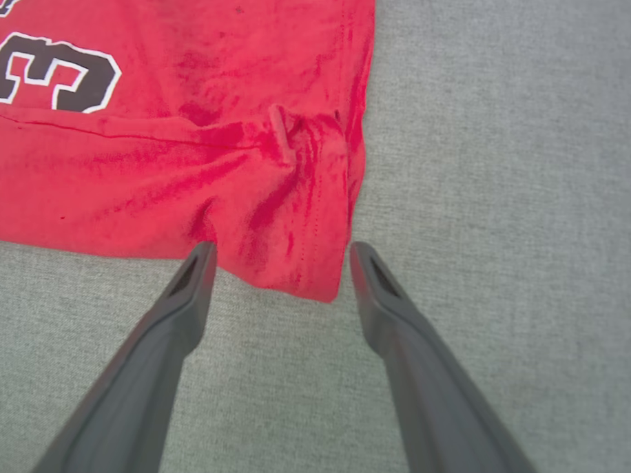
pixel (323, 109) depth from viewpoint - 16.5 cm
pixel (9, 204) depth (from camera) - 14.9 cm
camera-to-pixel (443, 292) distance - 15.9 cm
farther-by pixel (93, 323) vs pixel (165, 361) - 8.1 cm
pixel (618, 255) depth from viewpoint - 16.9 cm
viewer distance to pixel (56, 196) - 15.0 cm
